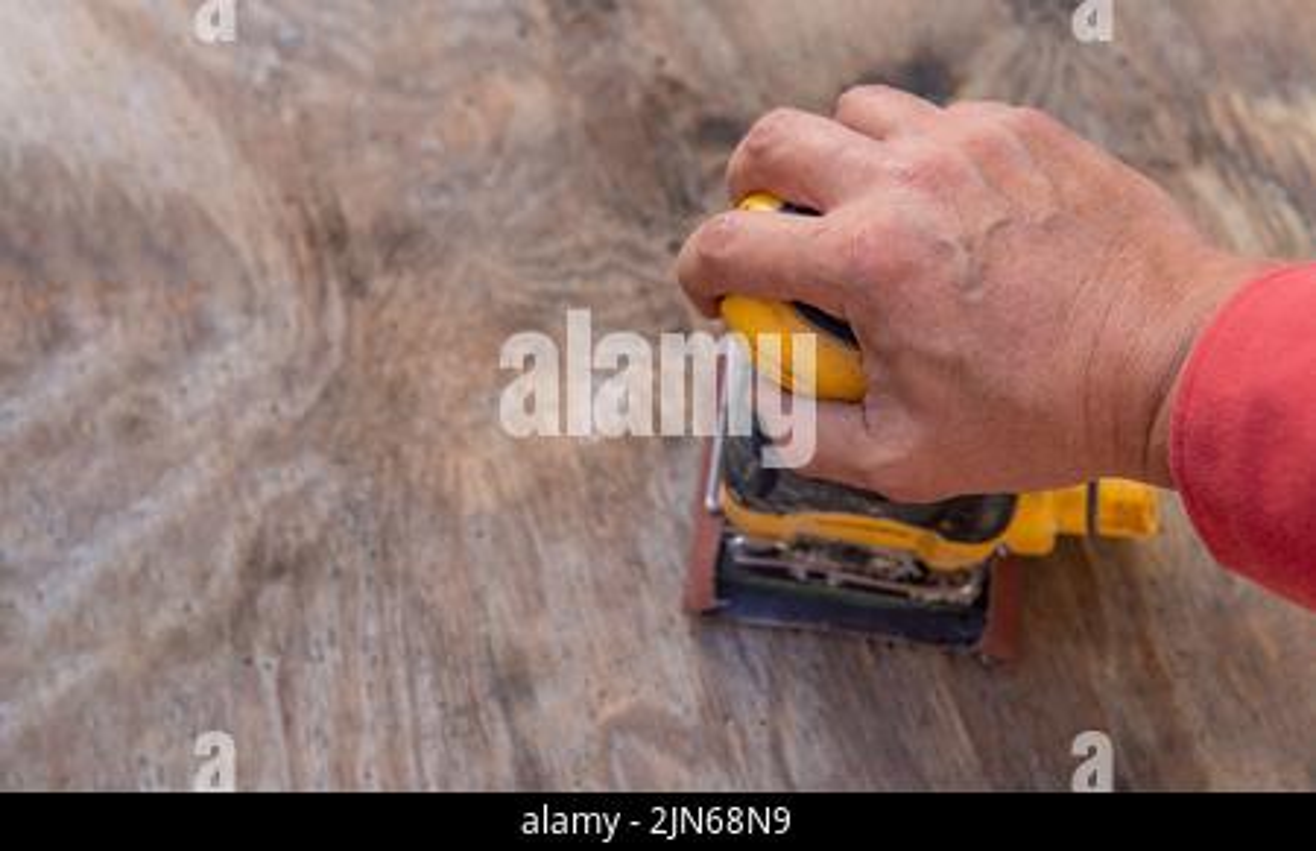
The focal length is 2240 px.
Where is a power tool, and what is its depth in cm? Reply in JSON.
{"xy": [864, 530], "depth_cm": 71.0}
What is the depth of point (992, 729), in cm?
73.9
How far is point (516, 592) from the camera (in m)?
0.749
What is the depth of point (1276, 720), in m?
0.736
